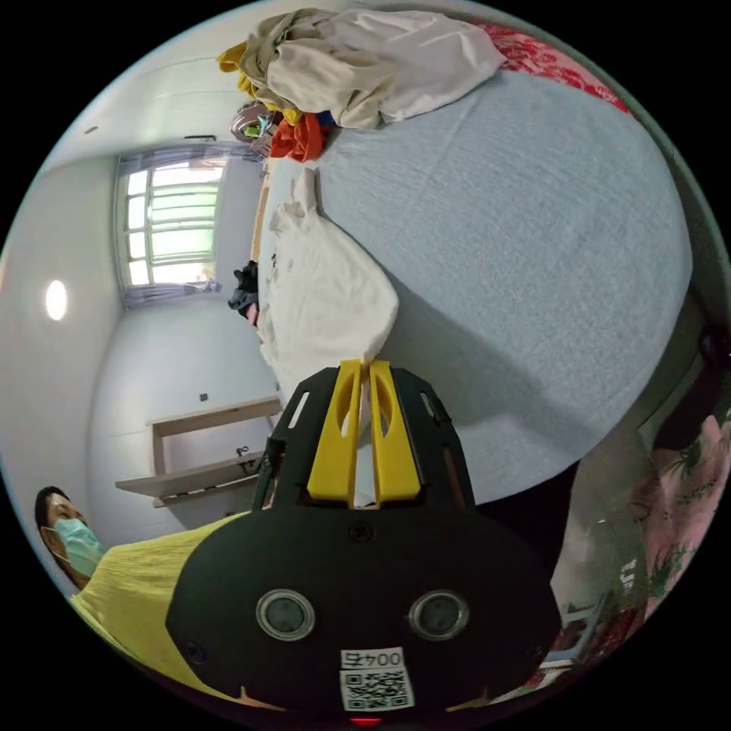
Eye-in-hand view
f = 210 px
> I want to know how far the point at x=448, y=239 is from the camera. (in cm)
19 cm.
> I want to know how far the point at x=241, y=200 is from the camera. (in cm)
247 cm.
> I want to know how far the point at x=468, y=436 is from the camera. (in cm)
21 cm.
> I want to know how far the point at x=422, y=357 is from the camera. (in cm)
25 cm.
